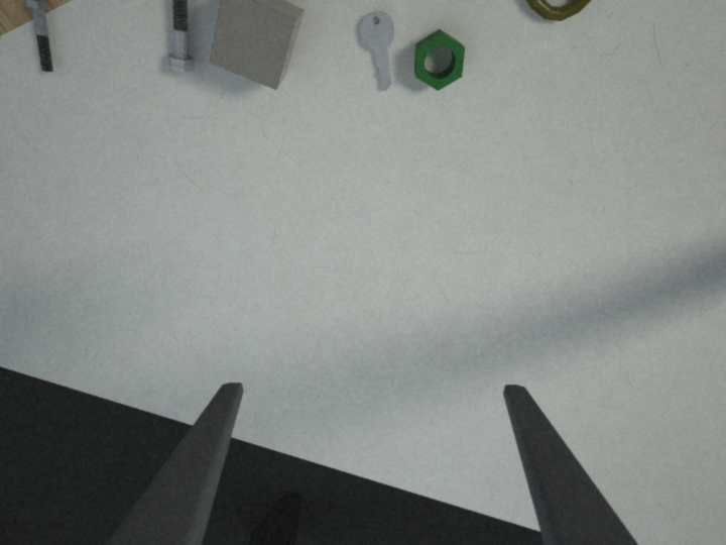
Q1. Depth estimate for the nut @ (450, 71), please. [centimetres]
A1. 25.7 centimetres

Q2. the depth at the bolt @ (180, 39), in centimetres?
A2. 24.9 centimetres

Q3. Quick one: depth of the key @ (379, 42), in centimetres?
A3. 25.5 centimetres

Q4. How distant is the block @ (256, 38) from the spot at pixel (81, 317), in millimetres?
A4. 288 millimetres

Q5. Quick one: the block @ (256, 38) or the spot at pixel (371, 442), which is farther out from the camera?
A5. The spot at pixel (371, 442)

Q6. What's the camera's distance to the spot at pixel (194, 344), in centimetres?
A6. 40.2 centimetres

